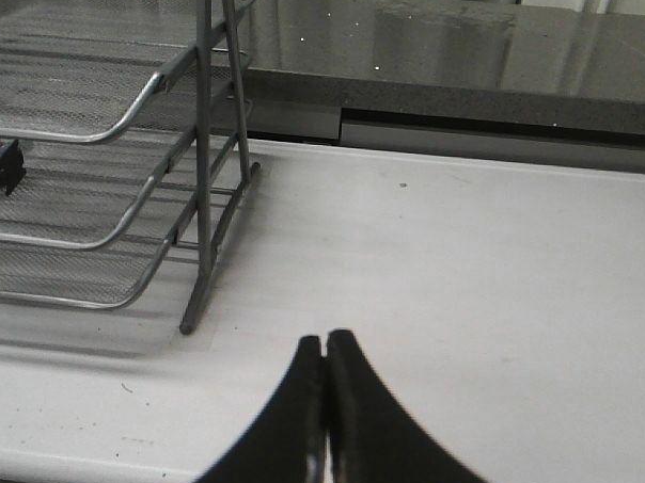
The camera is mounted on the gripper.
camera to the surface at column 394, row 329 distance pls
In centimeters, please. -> ~41.1 cm.
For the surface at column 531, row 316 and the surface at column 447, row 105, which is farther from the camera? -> The surface at column 447, row 105.
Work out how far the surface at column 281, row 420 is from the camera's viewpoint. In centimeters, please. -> ~7.9 cm.
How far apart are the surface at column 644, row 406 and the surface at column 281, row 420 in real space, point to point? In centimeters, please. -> ~37.4 cm.
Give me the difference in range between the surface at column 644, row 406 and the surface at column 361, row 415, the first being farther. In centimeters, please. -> ~28.5 cm.
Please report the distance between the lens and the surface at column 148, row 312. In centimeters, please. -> ~40.9 cm.
